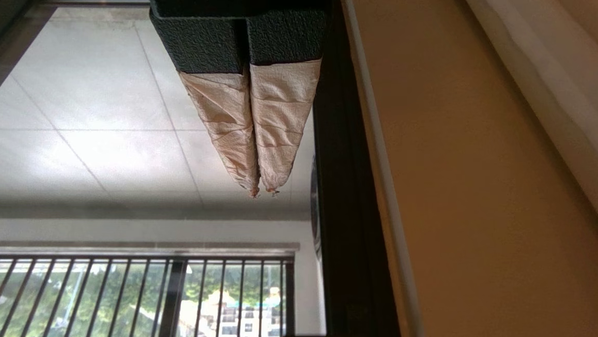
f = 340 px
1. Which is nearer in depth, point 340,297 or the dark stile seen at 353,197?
point 340,297
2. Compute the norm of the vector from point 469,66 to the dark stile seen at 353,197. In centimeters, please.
36.7 centimetres
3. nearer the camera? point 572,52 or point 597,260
point 597,260
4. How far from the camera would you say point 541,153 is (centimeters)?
57.0 centimetres
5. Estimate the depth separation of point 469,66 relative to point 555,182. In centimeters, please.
15.7 centimetres
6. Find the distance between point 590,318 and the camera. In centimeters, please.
42.1 centimetres
